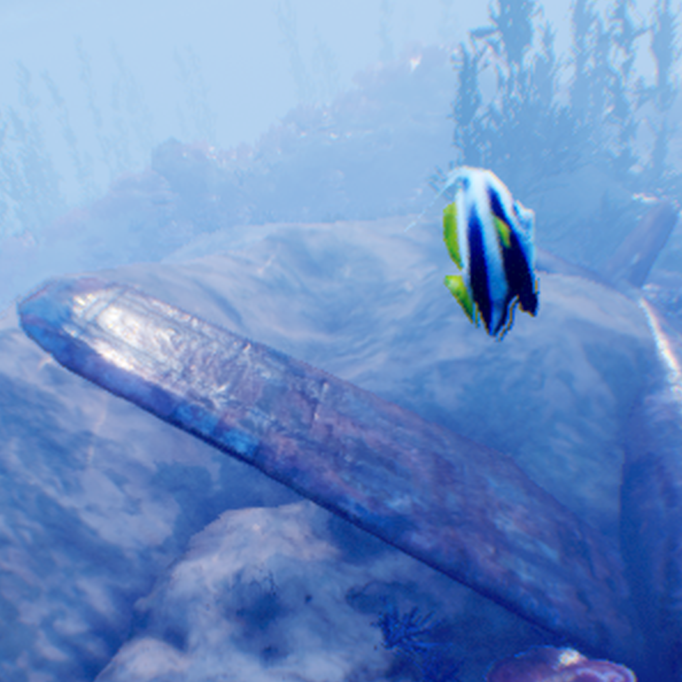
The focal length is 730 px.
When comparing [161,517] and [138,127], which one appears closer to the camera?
[161,517]

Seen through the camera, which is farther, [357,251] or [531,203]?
[531,203]

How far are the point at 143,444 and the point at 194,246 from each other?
1363 cm

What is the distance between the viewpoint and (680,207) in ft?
59.5

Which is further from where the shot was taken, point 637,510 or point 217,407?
point 637,510

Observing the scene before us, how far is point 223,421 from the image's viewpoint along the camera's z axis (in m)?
5.91

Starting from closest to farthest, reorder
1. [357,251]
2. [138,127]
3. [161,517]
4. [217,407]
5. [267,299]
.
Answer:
[217,407] < [161,517] < [267,299] < [357,251] < [138,127]

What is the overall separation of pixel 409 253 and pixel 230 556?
27.9ft

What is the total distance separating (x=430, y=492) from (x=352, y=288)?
633cm

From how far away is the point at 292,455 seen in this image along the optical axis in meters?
6.03

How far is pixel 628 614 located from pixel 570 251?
1074 cm

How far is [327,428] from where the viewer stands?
6.77 m

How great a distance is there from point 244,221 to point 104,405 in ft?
54.2

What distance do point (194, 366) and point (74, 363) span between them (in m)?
1.15

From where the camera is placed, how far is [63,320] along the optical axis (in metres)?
5.91

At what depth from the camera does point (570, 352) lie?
933 centimetres

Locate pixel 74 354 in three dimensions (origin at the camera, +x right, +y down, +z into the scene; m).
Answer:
(-2.11, 0.12, 5.62)

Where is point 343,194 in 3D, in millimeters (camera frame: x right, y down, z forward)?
(-124, -4802, 26609)

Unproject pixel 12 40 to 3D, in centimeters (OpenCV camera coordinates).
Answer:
(-3278, -2908, 7466)

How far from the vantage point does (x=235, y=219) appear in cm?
2415

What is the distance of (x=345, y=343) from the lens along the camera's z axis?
11111 millimetres

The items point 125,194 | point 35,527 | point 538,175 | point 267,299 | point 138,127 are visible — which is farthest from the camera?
point 138,127

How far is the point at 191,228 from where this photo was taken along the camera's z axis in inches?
926
